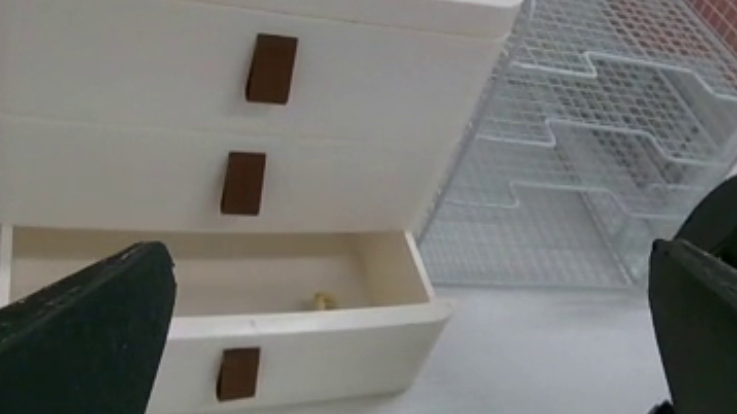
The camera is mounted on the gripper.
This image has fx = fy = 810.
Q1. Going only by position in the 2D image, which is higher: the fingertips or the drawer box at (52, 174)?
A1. the drawer box at (52, 174)

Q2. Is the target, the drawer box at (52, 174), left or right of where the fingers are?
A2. left

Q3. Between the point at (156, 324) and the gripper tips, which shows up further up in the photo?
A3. the gripper tips

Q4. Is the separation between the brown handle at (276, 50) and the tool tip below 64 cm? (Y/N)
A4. Y

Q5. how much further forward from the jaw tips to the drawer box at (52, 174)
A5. 17.7 cm

